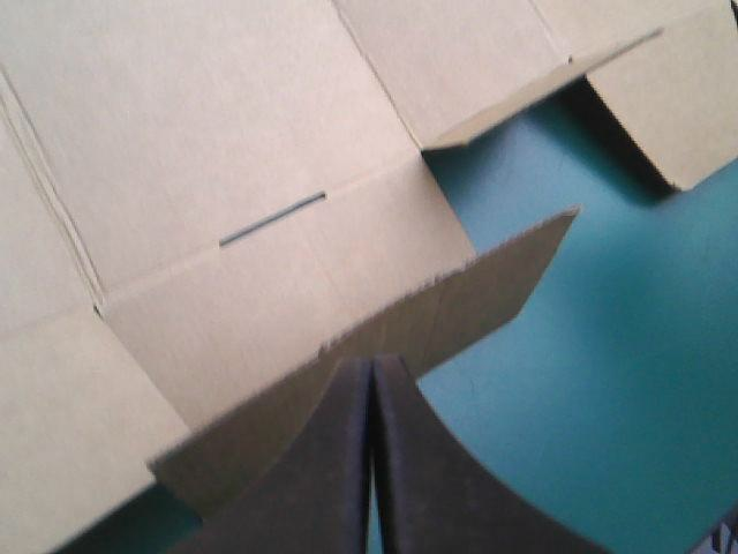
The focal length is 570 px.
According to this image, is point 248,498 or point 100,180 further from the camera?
point 100,180

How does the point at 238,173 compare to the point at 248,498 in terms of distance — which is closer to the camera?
the point at 248,498

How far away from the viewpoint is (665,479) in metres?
0.306

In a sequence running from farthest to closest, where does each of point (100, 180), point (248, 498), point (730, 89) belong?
point (730, 89) → point (100, 180) → point (248, 498)

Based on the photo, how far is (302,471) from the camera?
76 mm

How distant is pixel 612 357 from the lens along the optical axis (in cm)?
31.8

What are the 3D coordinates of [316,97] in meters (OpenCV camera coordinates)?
(-0.026, -0.082, 0.309)

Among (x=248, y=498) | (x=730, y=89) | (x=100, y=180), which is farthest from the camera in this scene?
(x=730, y=89)

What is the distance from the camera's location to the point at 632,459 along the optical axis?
12.00 inches

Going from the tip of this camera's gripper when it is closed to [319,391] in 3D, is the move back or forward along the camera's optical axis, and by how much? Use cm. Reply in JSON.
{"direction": "forward", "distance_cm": 8.7}

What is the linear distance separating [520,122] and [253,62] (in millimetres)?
159

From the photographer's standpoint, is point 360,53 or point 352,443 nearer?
point 352,443

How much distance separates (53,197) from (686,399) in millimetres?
345

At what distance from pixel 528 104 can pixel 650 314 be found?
14.6 centimetres

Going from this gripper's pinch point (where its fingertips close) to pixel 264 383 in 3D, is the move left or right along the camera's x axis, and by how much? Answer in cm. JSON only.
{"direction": "left", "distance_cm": 4.9}

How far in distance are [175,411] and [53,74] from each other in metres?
0.171

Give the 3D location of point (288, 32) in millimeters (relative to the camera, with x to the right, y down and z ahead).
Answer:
(-41, -118, 314)

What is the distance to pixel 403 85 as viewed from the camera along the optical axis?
12.77 inches

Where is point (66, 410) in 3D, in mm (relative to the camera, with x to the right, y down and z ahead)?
(-123, 67, 238)

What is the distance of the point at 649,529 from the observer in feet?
0.975

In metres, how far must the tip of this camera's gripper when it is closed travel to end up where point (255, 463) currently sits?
0.117

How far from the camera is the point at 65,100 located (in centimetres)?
27.6

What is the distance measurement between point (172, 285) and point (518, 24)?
0.850ft

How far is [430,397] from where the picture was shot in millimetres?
287

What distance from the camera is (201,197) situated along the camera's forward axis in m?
0.281

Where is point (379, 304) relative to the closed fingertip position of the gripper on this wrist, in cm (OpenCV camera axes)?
(0.6, -0.3, 17.1)

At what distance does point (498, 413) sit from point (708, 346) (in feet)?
0.459
